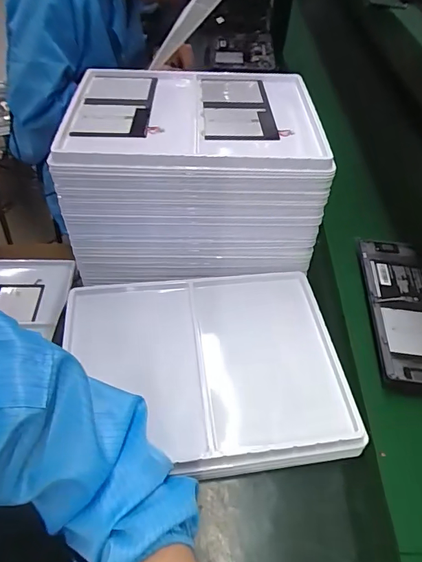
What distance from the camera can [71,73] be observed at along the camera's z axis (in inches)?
32.10

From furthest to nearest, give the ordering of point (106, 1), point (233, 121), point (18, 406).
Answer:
point (106, 1) > point (233, 121) > point (18, 406)

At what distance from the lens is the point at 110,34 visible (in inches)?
31.97

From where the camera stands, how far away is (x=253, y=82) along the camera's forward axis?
2.000 feet

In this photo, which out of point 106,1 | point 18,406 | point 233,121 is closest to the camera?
point 18,406

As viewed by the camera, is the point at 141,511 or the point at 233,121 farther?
the point at 233,121

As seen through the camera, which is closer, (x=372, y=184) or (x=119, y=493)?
(x=119, y=493)

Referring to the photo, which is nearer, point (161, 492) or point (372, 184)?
point (161, 492)

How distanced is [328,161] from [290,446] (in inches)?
12.24

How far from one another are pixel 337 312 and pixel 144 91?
1.389 ft

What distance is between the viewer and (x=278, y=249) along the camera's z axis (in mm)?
561

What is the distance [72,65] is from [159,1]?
0.669 feet

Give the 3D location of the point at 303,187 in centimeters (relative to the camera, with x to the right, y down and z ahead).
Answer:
(10.8, -11.0, 49.1)

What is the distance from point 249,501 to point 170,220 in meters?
0.324

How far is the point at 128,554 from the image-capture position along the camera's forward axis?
0.952ft

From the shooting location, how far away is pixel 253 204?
1.664ft

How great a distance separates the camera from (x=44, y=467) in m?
0.306

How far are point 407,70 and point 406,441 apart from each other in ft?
3.886

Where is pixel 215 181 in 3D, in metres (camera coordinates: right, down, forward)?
(0.005, -0.114, 0.482)

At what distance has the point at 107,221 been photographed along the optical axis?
51.9cm

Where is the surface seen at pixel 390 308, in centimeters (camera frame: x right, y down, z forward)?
(24.3, 3.8, 56.7)

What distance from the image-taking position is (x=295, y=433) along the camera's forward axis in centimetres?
43.3

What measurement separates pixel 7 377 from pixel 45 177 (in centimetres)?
80.1
